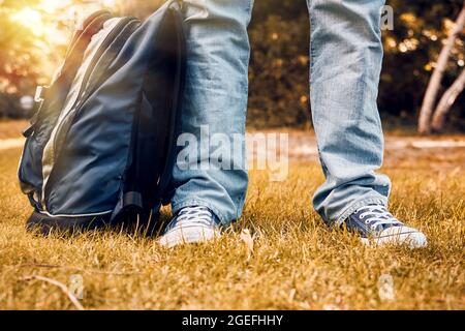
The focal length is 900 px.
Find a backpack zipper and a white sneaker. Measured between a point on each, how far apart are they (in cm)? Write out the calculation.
Backpack zipper: pixel (83, 90), depth: about 210.8 cm
White sneaker: pixel (383, 228), depth: about 203.7 cm
Difference across the image: about 76.1 cm
Depth difference = 210.8 - 203.7 = 7.1 cm
Total distance = sqrt(difference across the image^2 + depth difference^2) = sqrt(76.1^2 + 7.1^2) = 76.4 cm
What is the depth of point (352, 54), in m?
2.174
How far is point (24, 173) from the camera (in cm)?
219.2
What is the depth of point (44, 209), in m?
2.125
